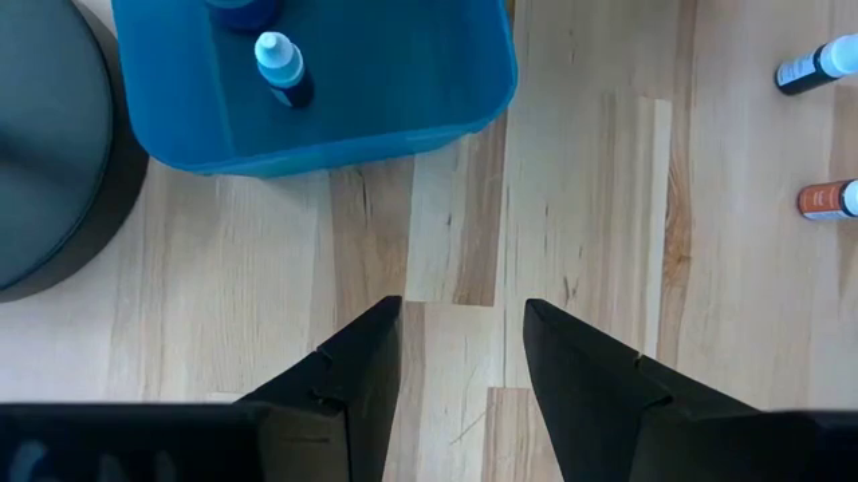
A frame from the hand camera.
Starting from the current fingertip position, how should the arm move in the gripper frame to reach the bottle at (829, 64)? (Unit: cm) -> 17.9 centimetres right, 6.6 centimetres up and 12.7 centimetres forward in the gripper frame.
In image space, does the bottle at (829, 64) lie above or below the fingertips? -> In the image, the bottle at (829, 64) is above the fingertips.
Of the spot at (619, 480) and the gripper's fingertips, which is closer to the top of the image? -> The gripper's fingertips are closer to the top edge than the spot at (619, 480).
